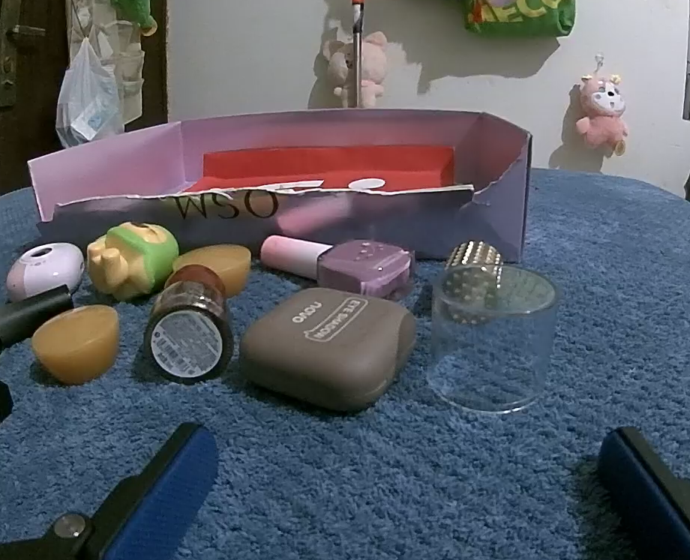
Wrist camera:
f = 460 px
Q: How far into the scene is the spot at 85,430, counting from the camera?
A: approx. 12.3 cm
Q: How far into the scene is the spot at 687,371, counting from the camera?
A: approx. 13.0 cm
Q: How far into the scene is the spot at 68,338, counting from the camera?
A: approx. 14.5 cm
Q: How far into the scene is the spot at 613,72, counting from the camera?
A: approx. 115.7 cm
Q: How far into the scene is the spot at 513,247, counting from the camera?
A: approx. 22.5 cm
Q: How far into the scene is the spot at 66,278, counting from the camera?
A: approx. 20.8 cm
